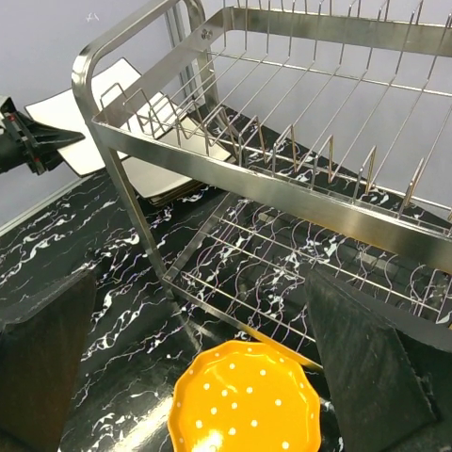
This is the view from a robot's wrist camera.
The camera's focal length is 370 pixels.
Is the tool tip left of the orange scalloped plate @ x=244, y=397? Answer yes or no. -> Yes.
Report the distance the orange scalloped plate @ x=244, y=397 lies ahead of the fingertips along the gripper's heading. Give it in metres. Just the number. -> 0.065
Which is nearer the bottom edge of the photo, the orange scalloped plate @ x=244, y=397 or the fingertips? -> The orange scalloped plate @ x=244, y=397.
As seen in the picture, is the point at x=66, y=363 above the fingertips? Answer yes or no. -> No.
